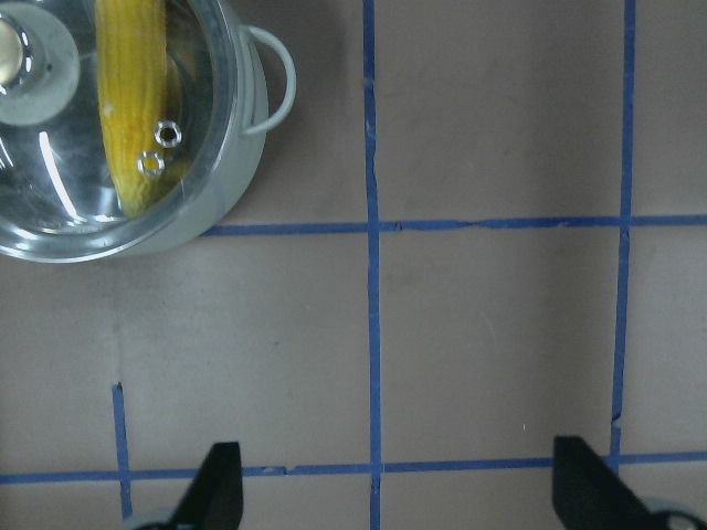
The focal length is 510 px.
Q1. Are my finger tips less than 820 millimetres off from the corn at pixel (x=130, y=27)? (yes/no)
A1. Yes

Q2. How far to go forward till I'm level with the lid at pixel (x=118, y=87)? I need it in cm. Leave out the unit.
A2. 22

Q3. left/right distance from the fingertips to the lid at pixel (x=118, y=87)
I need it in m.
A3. 0.18 to the left

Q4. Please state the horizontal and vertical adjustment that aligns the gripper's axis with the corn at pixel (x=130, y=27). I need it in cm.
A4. 17 to the left, 21 up

